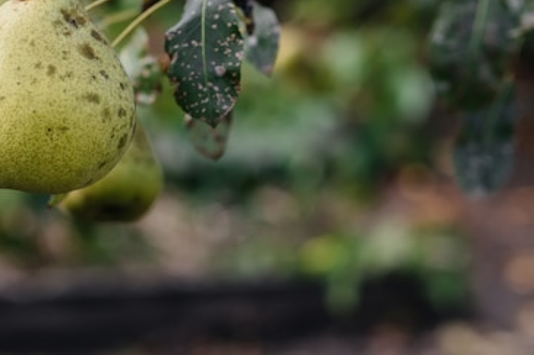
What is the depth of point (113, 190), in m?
1.022
